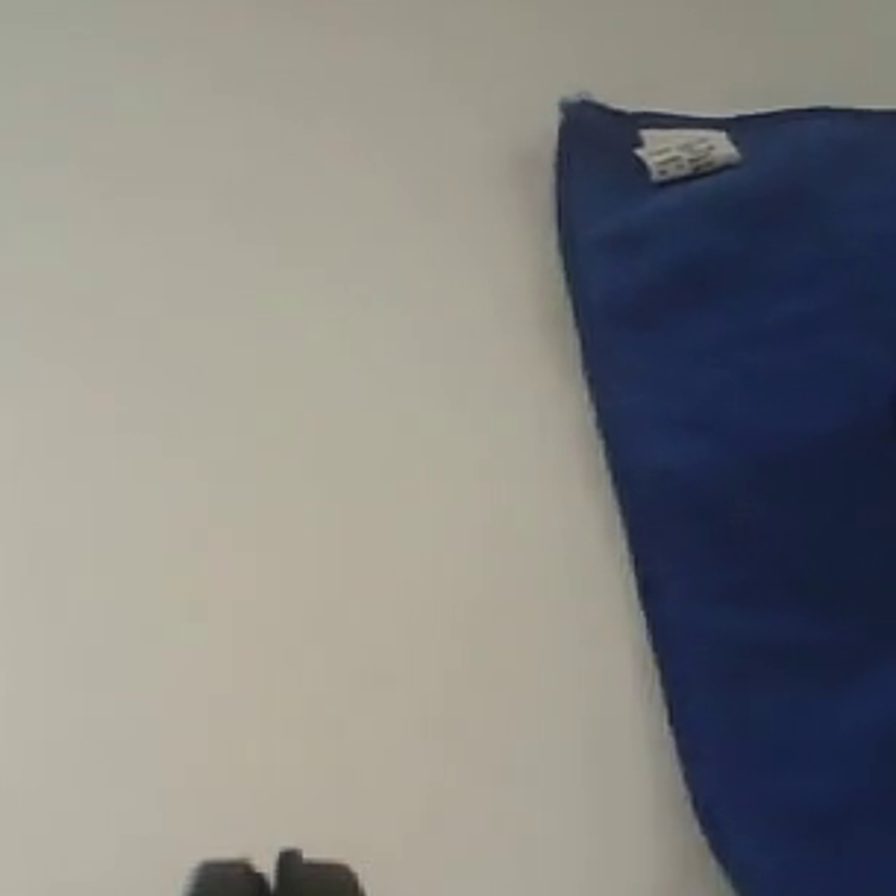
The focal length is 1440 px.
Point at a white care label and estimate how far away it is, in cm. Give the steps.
Position in the image: (677, 154)
Edge pixels: (638, 157), (738, 157)
Size in the image = 738 - 638 = 100 px
Actual size ≈ 2.8 cm
Distance = focal length · actual size / size in the image = 1440 · 2.8 / 100 = 40.3 cm
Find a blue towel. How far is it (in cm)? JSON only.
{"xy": [891, 345], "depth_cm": 36.8}
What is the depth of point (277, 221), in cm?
40.4
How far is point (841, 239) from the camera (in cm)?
39.1
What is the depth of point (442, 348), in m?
0.376
